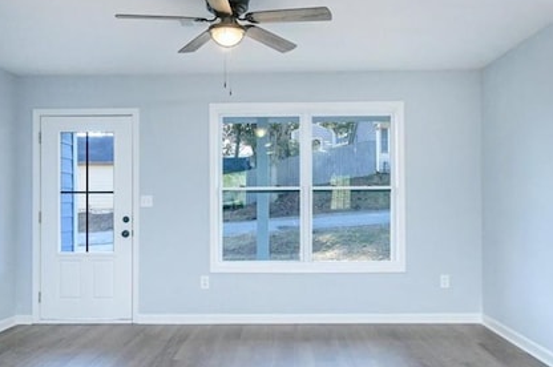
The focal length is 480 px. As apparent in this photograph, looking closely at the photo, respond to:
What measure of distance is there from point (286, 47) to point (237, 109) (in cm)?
176

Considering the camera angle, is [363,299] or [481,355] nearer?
[481,355]

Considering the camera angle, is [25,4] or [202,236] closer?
[25,4]

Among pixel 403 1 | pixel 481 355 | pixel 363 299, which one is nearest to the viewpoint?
pixel 403 1

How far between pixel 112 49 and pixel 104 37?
29 cm

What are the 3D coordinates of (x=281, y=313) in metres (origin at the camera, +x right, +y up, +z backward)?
(0.05, -1.30, -4.77)

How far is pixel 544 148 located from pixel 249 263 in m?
2.81

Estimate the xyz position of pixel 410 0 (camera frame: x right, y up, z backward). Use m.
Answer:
(0.86, 1.17, -3.16)

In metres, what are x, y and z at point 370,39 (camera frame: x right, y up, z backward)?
(0.74, 1.14, -3.87)

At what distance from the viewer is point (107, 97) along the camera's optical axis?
491cm

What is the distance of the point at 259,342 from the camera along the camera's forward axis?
409cm

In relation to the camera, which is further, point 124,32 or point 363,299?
point 363,299

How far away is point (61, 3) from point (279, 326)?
327 centimetres

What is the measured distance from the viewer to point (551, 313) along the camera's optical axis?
357 centimetres

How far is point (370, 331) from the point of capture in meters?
4.42

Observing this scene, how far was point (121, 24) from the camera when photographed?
354cm

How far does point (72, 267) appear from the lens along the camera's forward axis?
4842mm

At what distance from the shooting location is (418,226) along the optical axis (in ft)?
15.7

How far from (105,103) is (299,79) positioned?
6.49 ft

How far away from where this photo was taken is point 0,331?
14.8 feet

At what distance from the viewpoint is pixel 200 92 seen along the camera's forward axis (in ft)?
16.1

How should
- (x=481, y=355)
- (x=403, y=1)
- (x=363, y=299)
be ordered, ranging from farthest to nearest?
(x=363, y=299) > (x=481, y=355) > (x=403, y=1)

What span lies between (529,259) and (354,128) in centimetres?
203
